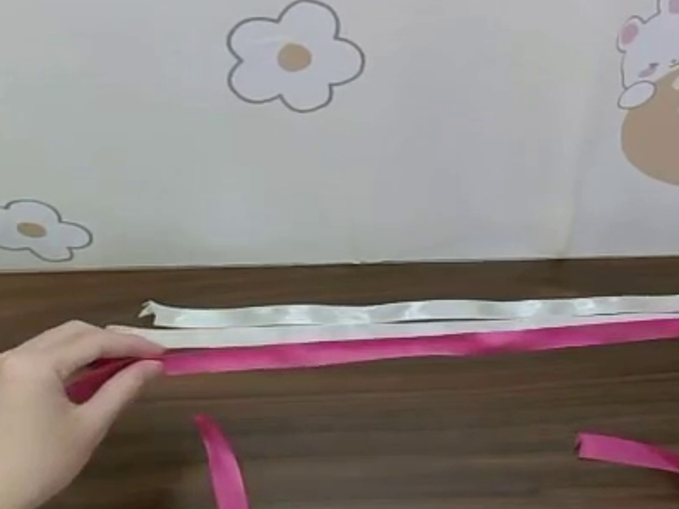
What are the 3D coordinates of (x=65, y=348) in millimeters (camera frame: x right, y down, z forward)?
(-147, 57, 463)

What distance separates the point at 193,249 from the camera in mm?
675

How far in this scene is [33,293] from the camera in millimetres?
705

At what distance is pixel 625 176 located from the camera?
0.639 metres

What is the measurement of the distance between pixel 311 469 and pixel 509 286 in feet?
0.831

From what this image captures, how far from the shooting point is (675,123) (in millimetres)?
589

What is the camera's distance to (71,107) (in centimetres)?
57.1

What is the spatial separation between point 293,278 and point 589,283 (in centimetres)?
26.5

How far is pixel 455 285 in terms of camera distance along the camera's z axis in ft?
2.301

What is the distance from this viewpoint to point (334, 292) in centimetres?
69.8

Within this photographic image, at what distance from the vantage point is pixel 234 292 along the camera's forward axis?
0.694 metres

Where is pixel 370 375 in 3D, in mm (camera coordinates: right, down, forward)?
(25, 103, 615)

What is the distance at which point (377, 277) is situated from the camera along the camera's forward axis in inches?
27.97

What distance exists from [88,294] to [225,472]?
0.725 feet

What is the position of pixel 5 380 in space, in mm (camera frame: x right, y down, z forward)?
(-169, 72, 439)
